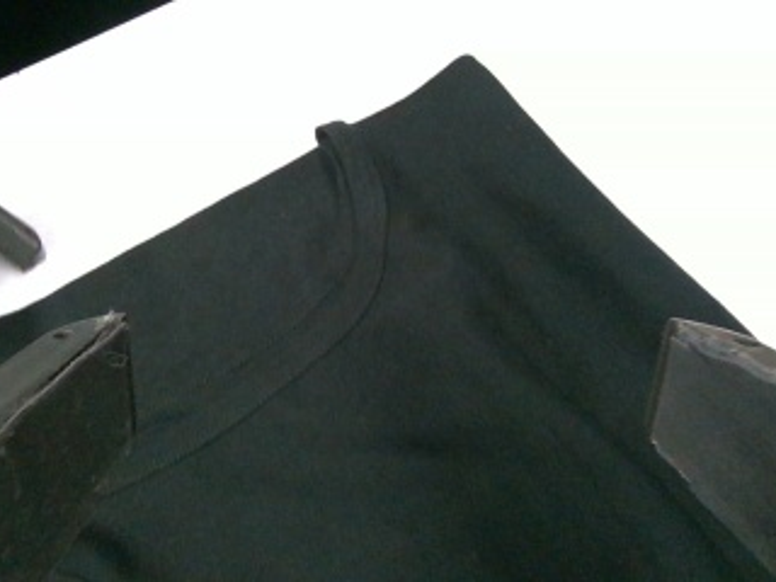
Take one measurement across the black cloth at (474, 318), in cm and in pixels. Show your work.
Real span: about 34.7 cm
Edge pixels: (1, 318), (733, 318)
Span in pixels = 733 - 1 = 732 px
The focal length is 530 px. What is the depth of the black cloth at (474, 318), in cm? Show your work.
Distance from the camera = focal length * real span / span in pixels = 530 * 34.7 / 732 = 25.1 cm
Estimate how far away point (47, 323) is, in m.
0.272
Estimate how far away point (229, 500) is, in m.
0.216
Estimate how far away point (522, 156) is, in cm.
26.9
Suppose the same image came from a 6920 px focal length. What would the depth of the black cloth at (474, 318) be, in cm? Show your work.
Distance from the camera = focal length * real span / span in pixels = 6920 * 34.7 / 732 = 328.0 cm
